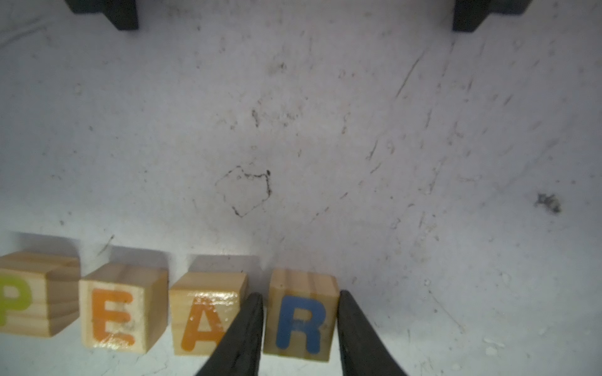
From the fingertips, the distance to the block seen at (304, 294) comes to 10 millimetres.
